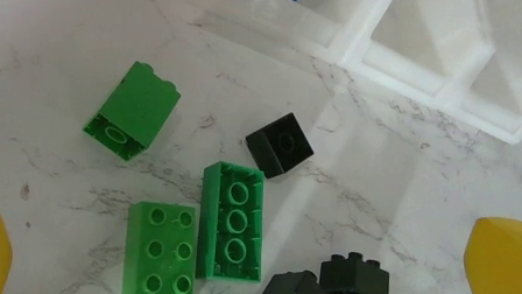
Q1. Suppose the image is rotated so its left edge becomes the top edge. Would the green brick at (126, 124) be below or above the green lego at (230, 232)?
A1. Above.

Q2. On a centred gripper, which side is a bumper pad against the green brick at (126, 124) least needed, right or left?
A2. Right.

